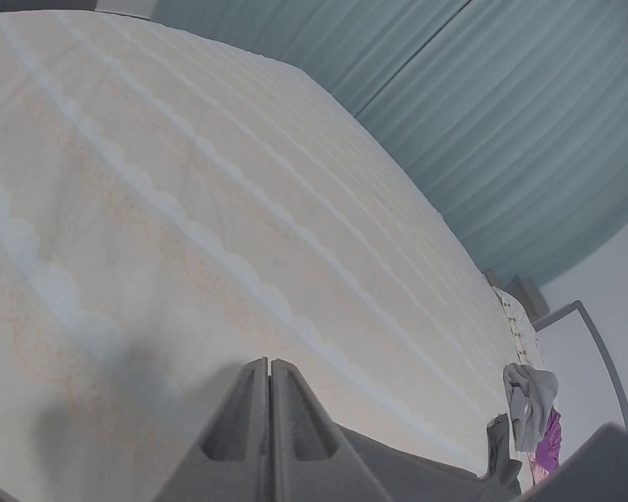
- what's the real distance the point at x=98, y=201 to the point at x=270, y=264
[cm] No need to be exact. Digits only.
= 11
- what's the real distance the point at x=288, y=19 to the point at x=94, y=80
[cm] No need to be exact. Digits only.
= 142
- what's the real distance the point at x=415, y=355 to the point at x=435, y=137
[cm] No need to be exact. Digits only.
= 132
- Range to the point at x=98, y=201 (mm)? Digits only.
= 94
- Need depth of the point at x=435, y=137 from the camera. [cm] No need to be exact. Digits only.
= 121
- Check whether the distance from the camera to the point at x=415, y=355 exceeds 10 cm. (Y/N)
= Y
